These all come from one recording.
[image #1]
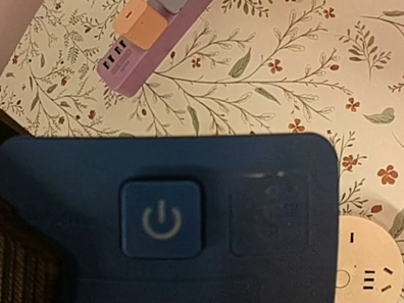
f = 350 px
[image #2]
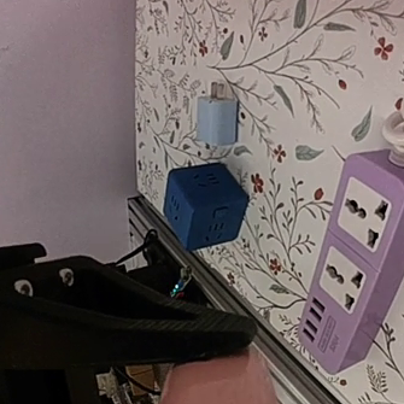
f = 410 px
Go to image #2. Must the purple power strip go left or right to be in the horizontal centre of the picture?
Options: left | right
left

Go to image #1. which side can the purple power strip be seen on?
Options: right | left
left

